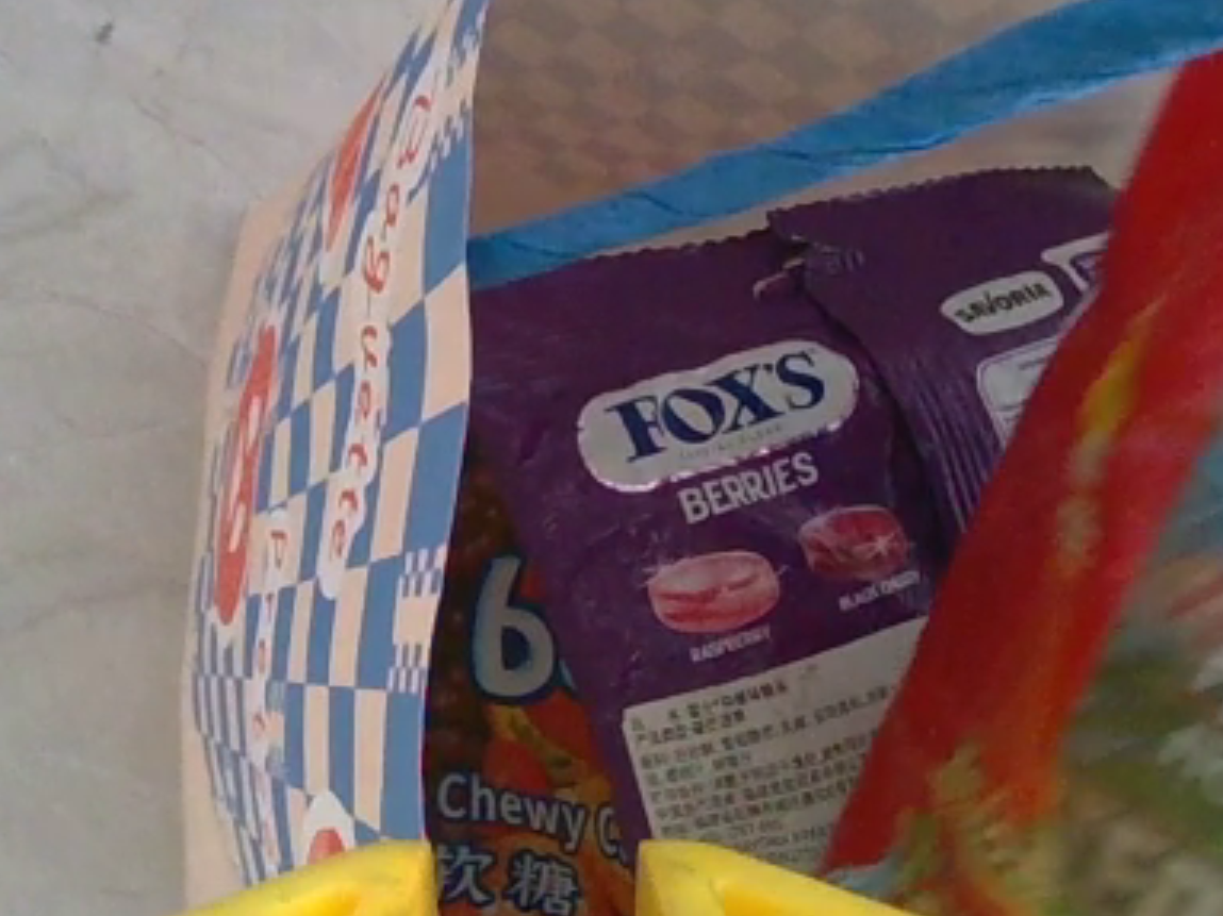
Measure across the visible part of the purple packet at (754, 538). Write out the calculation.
Physical span ≈ 5.6 cm
Edge pixels: (551, 616), (903, 482)
Apparent span = √((903 − 551)² + (616 − 482)²) = 377 px
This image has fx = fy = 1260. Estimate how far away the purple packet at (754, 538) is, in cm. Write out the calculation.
Depth = focal length × physical span / apparent span = 1260 × 5.6 / 377 = 18.7 cm
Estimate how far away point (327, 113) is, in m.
0.400
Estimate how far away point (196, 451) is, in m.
0.365
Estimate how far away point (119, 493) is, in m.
0.354
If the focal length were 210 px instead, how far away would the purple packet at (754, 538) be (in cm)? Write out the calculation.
Depth = focal length × physical span / apparent span = 210 × 5.6 / 377 = 3.1 cm
